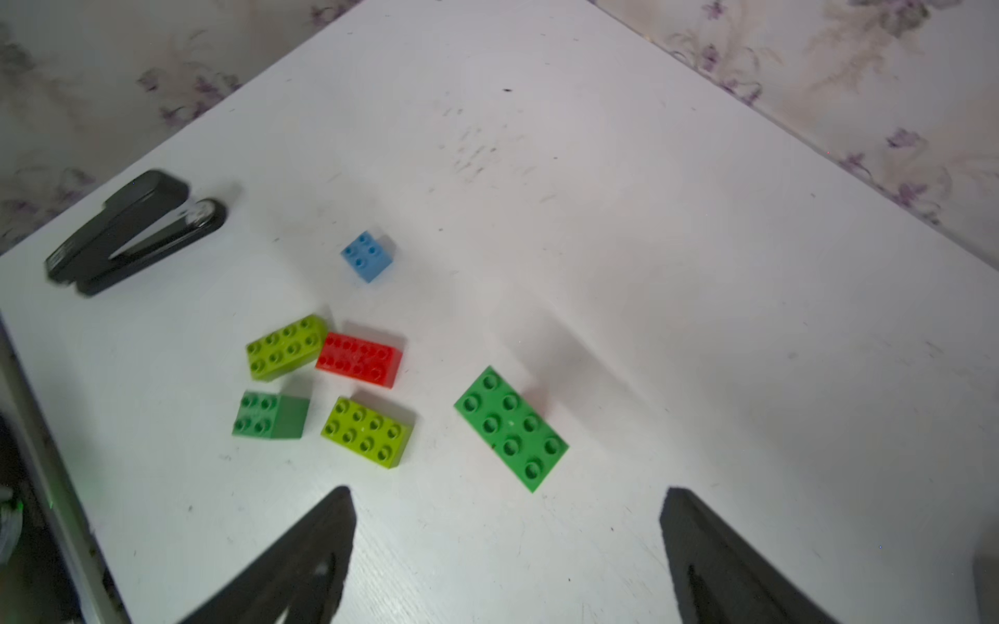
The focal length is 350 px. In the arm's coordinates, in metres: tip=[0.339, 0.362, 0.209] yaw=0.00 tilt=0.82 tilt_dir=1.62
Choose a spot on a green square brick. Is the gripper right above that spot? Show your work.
Green square brick: at (522, 438)
Where the gripper would land: (515, 478)
Offset right in the picture ≈ 0.004 m
Offset up in the picture ≈ 0.019 m
Picture right, in the arm's axes = (cos(yaw), sin(yaw)) = (cos(0.00), sin(0.00)) = (1.000, 0.000)
Picture up, in the arm's axes = (-sin(yaw), cos(yaw)) = (0.000, 1.000)
Move = offset right × picture right + offset up × picture up = 0.004 × (1.000, 0.000) + 0.019 × (0.000, 1.000) = (0.004, 0.019) m
New position = tip + move = (0.339, 0.362) + (0.004, 0.019) = (0.343, 0.381) m
Length of the move = √(0.004² + 0.019²) = 0.019 m
Lined up (within 0.02 m)? 0.019 < 0.02, so yes
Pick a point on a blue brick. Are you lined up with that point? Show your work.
Blue brick: at (366, 254)
Where the gripper would land: (515, 478)
Offset right in the picture ≈ -0.142 m
Offset up in the picture ≈ 0.173 m
Picture right, in the arm's axes = (cos(yaw), sin(yaw)) = (cos(0.00), sin(0.00)) = (1.000, 0.000)
Picture up, in the arm's axes = (-sin(yaw), cos(yaw)) = (0.000, 1.000)
Move = offset right × picture right + offset up × picture up = -0.142 × (1.000, 0.000) + 0.173 × (0.000, 1.000) = (-0.142, 0.173) m
New position = tip + move = (0.339, 0.362) + (-0.142, 0.173) = (0.197, 0.535) m
Length of the move = √((-0.142)² + 0.173²) = 0.224 m
Lined up (within 0.02 m)? 0.224 ≥ 0.02, so no
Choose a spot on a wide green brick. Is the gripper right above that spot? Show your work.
Wide green brick: at (289, 347)
Where the gripper would land: (515, 478)
Offset right in the picture ≈ -0.199 m
Offset up in the picture ≈ 0.089 m
Picture right, in the arm's axes = (cos(yaw), sin(yaw)) = (cos(0.00), sin(0.00)) = (1.000, 0.000)
Picture up, in the arm's axes = (-sin(yaw), cos(yaw)) = (0.000, 1.000)
Move = offset right × picture right + offset up × picture up = -0.199 × (1.000, 0.000) + 0.089 × (0.000, 1.000) = (-0.199, 0.089) m
New position = tip + move = (0.339, 0.362) + (-0.199, 0.089) = (0.140, 0.451) m
Length of the move = √((-0.199)² + 0.089²) = 0.218 m
Lined up (within 0.02 m)? 0.218 ≥ 0.02, so no
